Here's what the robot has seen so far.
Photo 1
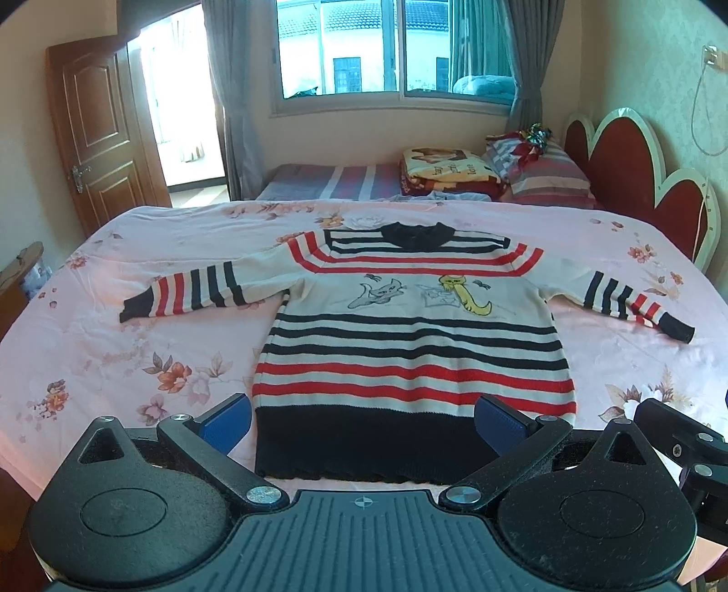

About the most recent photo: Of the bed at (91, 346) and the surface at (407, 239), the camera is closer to the bed at (91, 346).
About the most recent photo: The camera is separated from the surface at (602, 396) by 37.5cm.
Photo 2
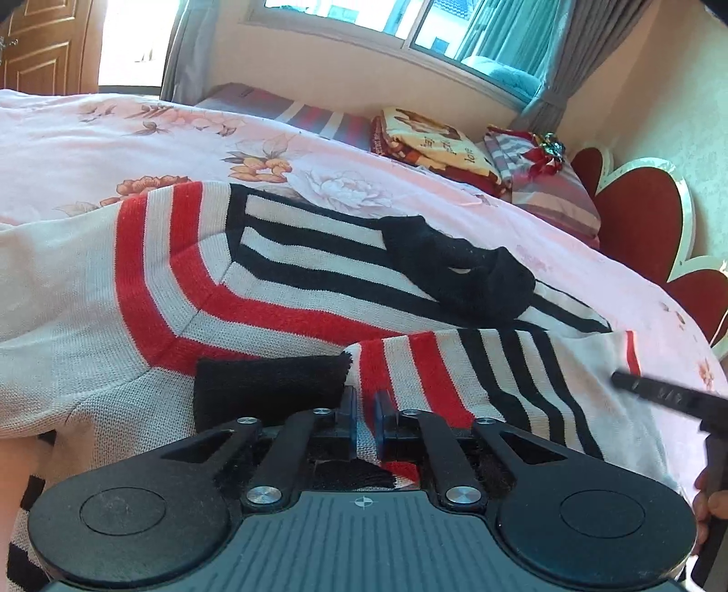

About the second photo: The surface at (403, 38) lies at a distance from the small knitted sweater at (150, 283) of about 184.0cm.
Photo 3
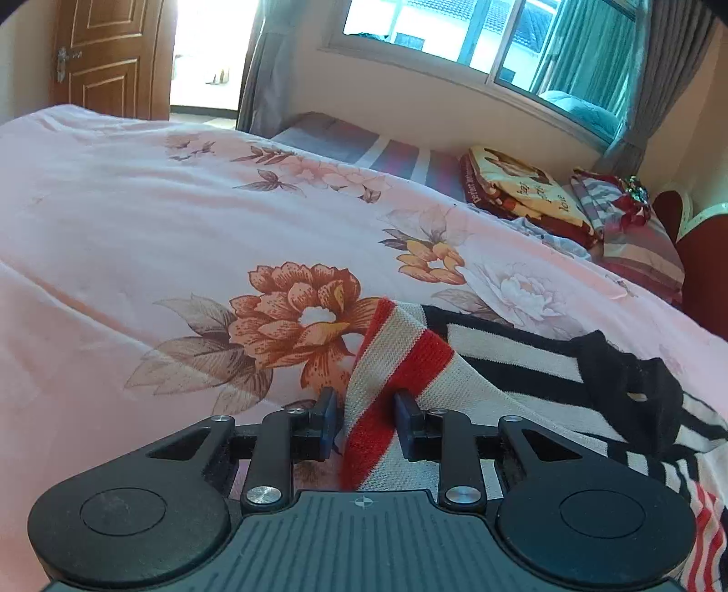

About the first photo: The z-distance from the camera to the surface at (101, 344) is 48.2cm.
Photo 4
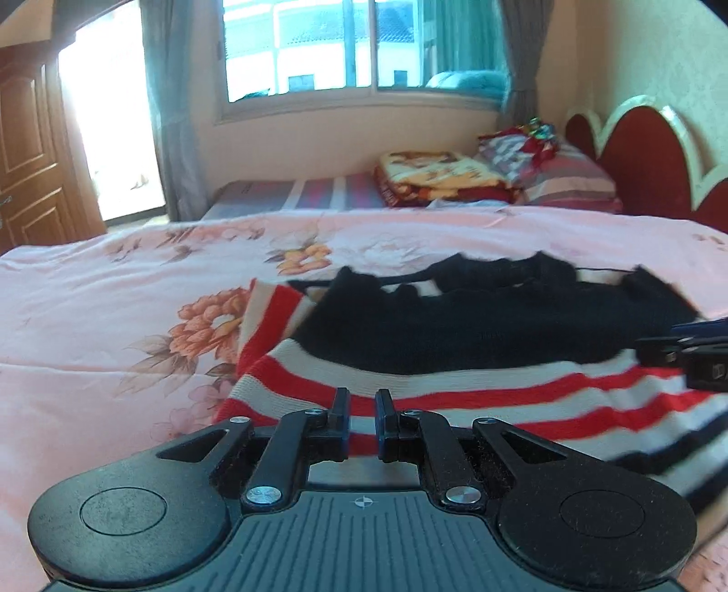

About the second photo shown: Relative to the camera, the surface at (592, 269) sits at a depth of 42.1cm.
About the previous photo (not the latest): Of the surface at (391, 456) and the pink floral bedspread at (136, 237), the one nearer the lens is the surface at (391, 456).
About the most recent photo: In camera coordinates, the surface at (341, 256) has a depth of 34.3cm.
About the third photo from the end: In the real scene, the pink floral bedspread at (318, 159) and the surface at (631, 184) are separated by 158.3cm, point to point.
